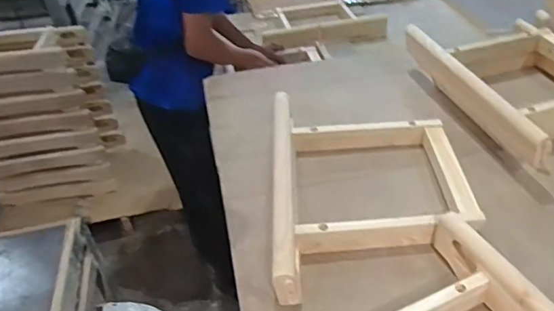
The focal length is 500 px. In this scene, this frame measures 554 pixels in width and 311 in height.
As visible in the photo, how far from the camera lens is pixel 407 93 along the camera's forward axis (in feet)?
3.614

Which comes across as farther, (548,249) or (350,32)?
(350,32)

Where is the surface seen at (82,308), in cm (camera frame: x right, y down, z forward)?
(-46.0, 37.4, 126.8)

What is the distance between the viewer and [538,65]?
3.849 ft

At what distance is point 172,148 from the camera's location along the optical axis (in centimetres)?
167.0

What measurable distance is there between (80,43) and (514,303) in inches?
81.36

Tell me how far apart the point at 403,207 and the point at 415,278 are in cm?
15.9

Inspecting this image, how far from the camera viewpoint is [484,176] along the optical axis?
0.863 meters

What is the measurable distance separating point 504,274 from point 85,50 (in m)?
2.078

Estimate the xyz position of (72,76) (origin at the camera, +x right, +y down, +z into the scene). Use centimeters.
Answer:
(-78.3, -30.0, 215.1)

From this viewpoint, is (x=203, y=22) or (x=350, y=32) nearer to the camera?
(x=203, y=22)

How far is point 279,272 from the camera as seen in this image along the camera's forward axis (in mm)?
665

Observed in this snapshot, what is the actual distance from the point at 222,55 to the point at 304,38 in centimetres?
43.3

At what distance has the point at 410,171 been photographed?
0.901 metres

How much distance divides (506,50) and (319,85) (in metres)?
0.472

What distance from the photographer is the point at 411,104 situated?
108.2 centimetres

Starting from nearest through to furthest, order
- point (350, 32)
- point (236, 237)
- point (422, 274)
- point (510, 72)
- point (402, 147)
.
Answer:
point (422, 274), point (236, 237), point (402, 147), point (510, 72), point (350, 32)

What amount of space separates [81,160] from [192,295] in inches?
33.60

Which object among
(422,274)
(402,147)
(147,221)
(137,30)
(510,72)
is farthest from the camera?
(147,221)

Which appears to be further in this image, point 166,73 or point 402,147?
point 166,73

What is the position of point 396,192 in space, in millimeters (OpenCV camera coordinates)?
(215, 66, 871)

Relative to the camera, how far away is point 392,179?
89.2cm

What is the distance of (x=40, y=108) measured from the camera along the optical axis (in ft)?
7.196
